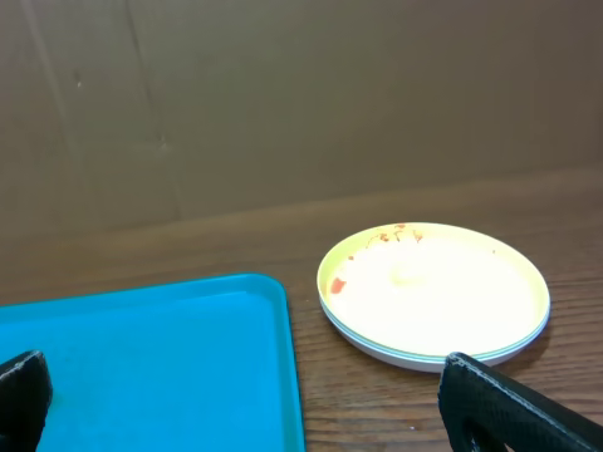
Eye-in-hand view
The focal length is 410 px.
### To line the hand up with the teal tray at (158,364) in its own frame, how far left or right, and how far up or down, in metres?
Left by 0.075 m, down by 0.191 m.

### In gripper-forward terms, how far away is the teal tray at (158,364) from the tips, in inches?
8.0 in.

